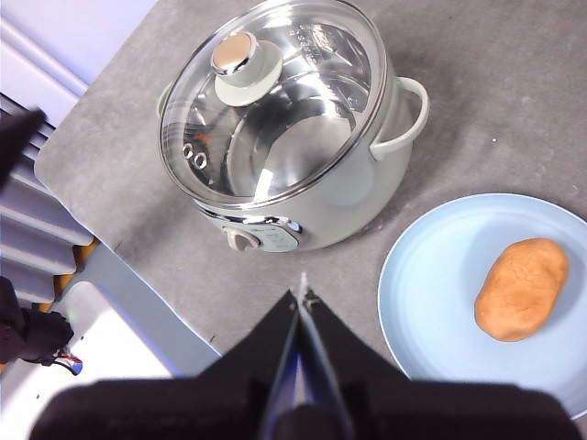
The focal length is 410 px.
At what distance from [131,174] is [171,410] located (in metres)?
0.64

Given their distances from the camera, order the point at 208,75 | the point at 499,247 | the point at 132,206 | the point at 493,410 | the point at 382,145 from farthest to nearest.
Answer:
the point at 132,206 → the point at 208,75 → the point at 499,247 → the point at 382,145 → the point at 493,410

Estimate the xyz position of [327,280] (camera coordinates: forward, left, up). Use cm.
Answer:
(44.8, -2.9, -6.8)

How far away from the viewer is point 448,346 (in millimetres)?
374

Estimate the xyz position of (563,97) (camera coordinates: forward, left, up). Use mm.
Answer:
(423, -268, 124)

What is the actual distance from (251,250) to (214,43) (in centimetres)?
23.5

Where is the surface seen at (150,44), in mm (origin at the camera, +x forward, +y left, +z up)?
(756, 273, 317)

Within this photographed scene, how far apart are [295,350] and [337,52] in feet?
1.28

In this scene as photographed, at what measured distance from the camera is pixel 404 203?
448 millimetres

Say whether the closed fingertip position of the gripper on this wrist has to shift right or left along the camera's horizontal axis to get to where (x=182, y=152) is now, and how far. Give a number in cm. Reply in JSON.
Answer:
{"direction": "left", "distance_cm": 12.3}

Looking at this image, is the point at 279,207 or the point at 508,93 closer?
the point at 279,207

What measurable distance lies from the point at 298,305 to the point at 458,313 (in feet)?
1.01

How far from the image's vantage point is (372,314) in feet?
1.36

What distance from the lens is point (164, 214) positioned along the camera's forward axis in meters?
0.58

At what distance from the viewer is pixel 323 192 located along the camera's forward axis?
1.159 ft

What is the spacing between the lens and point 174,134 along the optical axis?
0.44m

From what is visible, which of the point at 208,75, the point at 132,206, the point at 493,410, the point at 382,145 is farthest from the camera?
the point at 132,206

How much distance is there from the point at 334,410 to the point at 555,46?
51.0 cm

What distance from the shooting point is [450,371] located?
365mm

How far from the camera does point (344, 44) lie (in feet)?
1.38

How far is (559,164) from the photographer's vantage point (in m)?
0.40

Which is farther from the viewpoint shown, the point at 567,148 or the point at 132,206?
the point at 132,206

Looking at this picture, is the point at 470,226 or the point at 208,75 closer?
the point at 470,226

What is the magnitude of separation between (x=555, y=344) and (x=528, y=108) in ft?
0.78

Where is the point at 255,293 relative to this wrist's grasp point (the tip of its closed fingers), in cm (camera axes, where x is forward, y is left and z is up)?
(34.3, 5.2, -6.1)

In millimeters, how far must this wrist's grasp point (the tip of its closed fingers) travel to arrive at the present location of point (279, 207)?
225

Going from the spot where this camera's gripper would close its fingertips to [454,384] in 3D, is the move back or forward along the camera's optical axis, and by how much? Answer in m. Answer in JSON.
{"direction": "back", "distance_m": 0.075}
